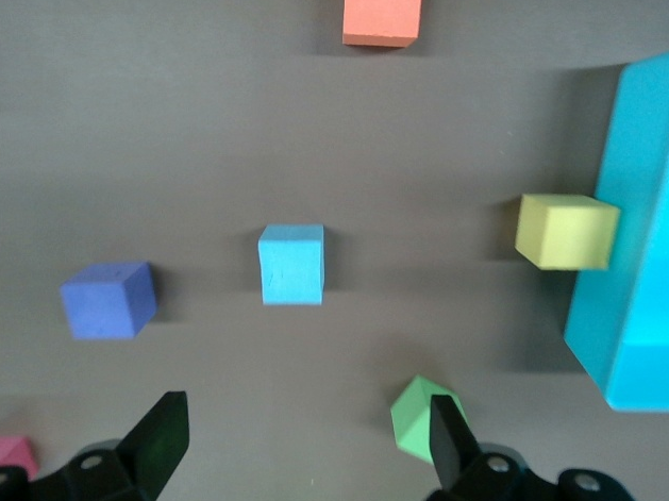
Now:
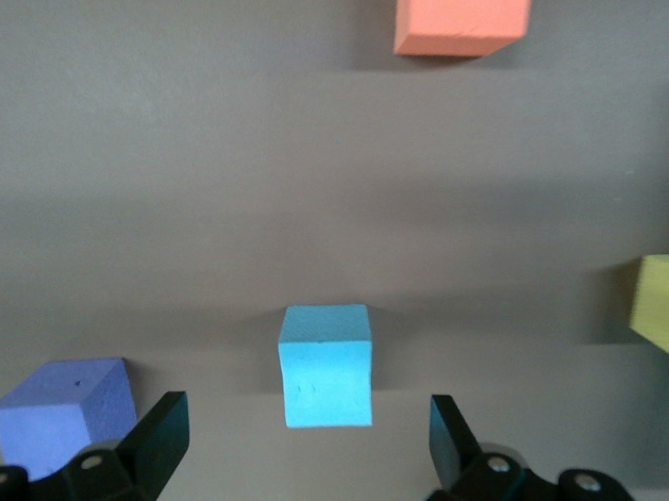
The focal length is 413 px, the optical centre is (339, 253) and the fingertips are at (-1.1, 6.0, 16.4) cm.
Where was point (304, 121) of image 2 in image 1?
[280, 90]
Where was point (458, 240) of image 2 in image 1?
[389, 181]
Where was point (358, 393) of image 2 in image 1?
[313, 279]
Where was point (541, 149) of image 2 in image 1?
[447, 115]
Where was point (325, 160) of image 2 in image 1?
[295, 119]
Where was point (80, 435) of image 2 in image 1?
[122, 305]
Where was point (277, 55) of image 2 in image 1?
[261, 42]
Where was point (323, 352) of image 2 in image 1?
[288, 249]
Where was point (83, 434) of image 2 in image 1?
[124, 305]
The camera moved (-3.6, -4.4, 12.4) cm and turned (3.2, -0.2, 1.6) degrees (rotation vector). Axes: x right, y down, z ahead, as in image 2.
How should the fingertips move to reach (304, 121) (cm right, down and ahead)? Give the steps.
In image 1: (280, 90)
Lens distortion: small, but the point shifts too little to triangulate reliably
Depth by eye ≈ 27.4 cm
Right of the camera = (x − centre x) × depth / focal length = (304 − 339) × 27.4 / 413 = -2.3 cm
Down from the camera = (y − centre y) × depth / focal length = (121 − 253) × 27.4 / 413 = -8.8 cm
From the fingertips = (right, down, depth) − fingertips = (-2.3, -8.8, 27.4) − (-1.1, 6.0, 16.4) = (-1.2, -14.8, 11.0) cm
Would the fingertips close on that exact spot? no
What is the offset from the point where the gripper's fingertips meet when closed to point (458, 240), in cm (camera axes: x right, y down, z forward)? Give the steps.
In image 1: (389, 181)
Lens distortion: small
Corrected for the turn = (389, 181) rotated by (-3.2, 0.2, -1.6) degrees = (388, 203)
Parallax in x = 388 − 458 = -70 px
Pixels from centre = 388 − 339 = 49 px
Depth = (focal length × move right − pixels from centre × move ahead) / parallax = (413 × (-3.6) − 49 × 12.4) / (-70) = (-1486.8 − 607.6) / (-70) = -2094.4 / (-70) = 29.9 cm
Right of the camera = (x − centre x) × depth / focal length = (458 − 339) × 29.9 / 413 = 8.6 cm
Down from the camera = (y − centre y) × depth / focal length = (240 − 253) × 29.9 / 413 = -0.9 cm
From the fingertips = (right, down, depth) − fingertips = (8.6, -0.9, 29.9) − (-1.1, 6.0, 16.4) = (9.7, -6.9, 13.5) cm
Would the fingertips close on that exact spot? no
